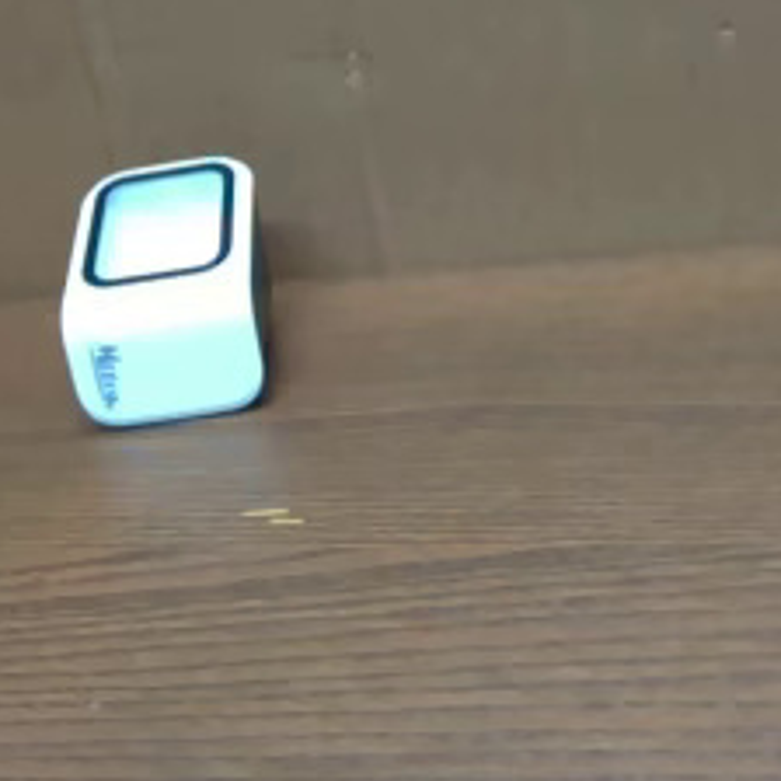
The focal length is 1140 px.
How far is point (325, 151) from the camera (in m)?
0.637
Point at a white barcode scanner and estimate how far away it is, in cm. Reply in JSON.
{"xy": [165, 301], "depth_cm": 51.7}
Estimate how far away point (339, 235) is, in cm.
65.8
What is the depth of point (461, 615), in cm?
38.3
